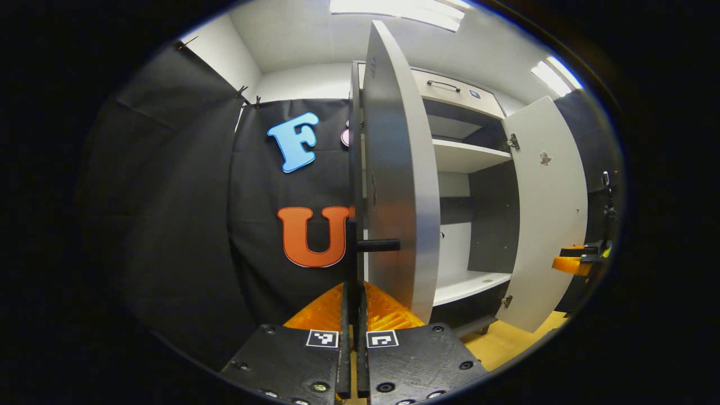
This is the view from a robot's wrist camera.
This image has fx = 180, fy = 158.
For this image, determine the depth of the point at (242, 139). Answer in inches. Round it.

25

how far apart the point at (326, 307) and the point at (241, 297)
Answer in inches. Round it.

31

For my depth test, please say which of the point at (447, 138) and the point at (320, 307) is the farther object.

point at (447, 138)

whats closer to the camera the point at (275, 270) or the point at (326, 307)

point at (326, 307)

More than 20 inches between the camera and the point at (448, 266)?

yes

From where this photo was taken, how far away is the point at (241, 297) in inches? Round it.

22

